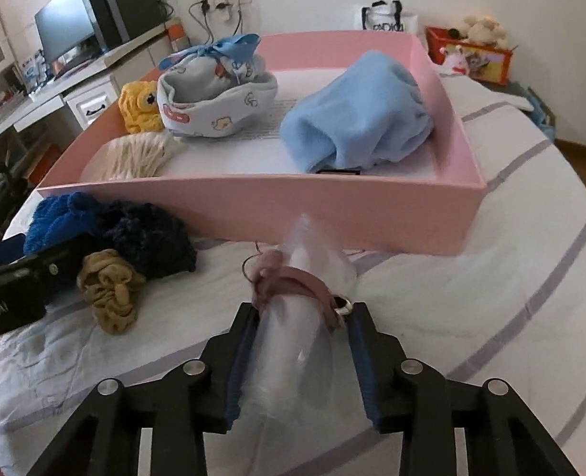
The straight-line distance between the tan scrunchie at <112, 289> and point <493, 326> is 0.191 meters.
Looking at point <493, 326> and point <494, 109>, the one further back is point <494, 109>.
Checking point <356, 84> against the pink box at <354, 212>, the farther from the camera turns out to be point <356, 84>.
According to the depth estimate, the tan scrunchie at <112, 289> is 0.136 meters from the camera.
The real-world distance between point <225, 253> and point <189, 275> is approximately 0.023 meters.
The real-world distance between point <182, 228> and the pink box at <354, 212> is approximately 0.093 meters.
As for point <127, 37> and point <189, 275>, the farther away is point <127, 37>.
